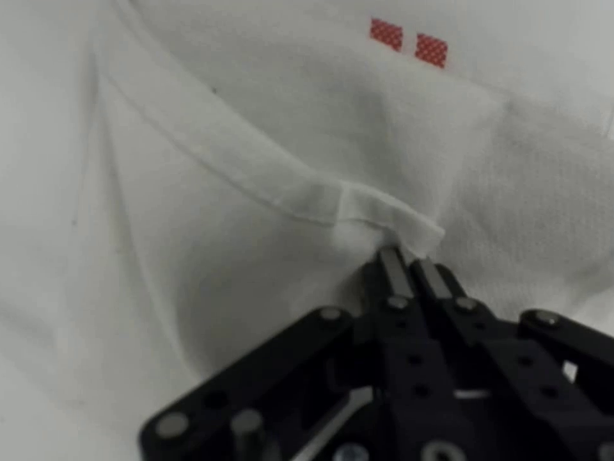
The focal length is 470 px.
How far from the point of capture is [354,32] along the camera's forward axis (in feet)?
0.491

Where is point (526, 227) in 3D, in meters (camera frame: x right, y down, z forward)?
(0.074, -0.001, 0.158)

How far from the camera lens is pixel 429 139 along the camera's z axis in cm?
15.4

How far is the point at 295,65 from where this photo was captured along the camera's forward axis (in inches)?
5.94

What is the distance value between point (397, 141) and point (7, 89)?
12.3 cm

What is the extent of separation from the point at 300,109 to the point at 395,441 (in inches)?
4.28

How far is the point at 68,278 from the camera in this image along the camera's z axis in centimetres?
16.7

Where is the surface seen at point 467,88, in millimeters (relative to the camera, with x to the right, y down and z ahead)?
(53, -47, 155)

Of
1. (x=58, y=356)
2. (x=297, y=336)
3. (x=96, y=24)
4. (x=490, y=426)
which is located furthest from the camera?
(x=58, y=356)

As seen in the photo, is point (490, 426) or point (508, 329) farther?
point (508, 329)

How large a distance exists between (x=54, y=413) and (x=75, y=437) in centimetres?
1.4

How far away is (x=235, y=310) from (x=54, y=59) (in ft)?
0.322

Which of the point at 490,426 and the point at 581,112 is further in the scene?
the point at 581,112

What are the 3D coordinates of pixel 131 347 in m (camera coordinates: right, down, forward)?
(-0.065, 0.044, 0.175)

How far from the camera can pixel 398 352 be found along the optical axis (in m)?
0.100

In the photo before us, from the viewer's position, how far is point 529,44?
0.156 meters

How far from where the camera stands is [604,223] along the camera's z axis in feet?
0.507

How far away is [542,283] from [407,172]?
61 mm

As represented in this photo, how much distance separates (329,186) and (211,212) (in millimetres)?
40

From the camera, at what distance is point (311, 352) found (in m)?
0.106

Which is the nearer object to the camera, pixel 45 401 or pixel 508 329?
pixel 508 329

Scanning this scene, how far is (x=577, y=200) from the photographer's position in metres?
0.154

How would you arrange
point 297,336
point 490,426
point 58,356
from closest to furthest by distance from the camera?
point 490,426, point 297,336, point 58,356
